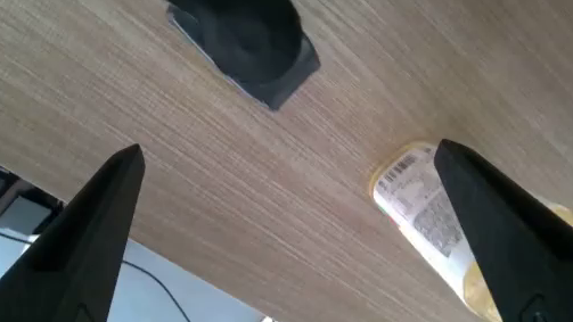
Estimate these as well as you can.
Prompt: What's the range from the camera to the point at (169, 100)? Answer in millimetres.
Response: About 236 millimetres from the camera.

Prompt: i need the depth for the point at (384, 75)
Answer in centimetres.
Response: The camera is 25.9 centimetres from the point at (384, 75).

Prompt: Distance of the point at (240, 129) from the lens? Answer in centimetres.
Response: Close to 25.0 centimetres.

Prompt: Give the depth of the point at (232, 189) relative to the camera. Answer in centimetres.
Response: 26.1 centimetres.

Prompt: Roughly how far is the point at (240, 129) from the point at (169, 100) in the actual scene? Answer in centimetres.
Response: About 5.0 centimetres.

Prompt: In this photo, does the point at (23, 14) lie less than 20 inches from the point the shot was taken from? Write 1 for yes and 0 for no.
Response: 1

